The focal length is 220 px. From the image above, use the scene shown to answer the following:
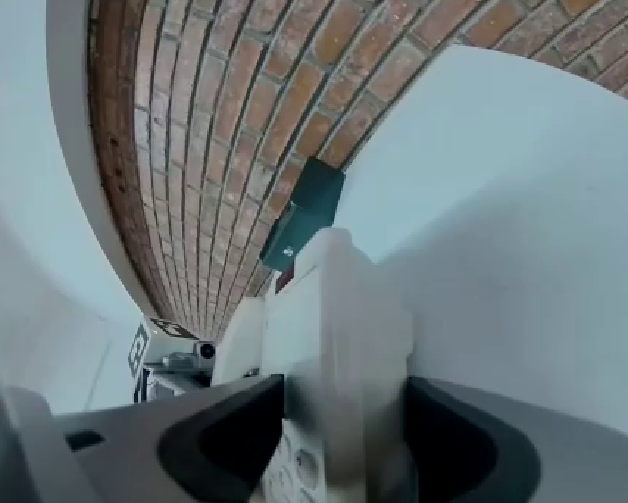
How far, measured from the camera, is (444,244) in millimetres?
138

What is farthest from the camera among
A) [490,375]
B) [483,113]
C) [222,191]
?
[222,191]

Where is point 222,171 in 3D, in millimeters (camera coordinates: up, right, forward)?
(204, -233, 544)

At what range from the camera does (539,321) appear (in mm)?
67

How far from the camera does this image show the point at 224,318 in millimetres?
1470

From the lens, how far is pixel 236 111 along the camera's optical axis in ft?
1.372

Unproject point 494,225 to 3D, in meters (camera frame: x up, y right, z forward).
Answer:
(0.017, 0.105, 0.106)

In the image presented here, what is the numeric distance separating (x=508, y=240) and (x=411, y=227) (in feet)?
0.295

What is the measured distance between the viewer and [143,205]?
70.7 cm

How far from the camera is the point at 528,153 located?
95 millimetres

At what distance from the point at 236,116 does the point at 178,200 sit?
368 mm

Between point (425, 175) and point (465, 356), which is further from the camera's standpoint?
point (425, 175)

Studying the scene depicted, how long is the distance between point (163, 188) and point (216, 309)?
0.930 m

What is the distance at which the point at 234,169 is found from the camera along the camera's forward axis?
534 mm

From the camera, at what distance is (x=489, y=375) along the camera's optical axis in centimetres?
7.7

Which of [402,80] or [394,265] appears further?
[402,80]

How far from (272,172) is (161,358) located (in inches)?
17.29

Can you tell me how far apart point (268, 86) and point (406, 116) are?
0.260 m

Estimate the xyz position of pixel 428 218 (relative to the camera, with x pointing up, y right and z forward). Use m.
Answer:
(0.028, 0.091, 0.164)

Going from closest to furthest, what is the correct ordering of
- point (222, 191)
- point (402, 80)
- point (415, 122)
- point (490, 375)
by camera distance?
point (490, 375) < point (415, 122) < point (402, 80) < point (222, 191)

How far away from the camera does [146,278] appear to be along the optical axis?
4.074 feet

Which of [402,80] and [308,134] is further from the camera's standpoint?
[308,134]

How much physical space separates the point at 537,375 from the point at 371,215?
0.225 metres
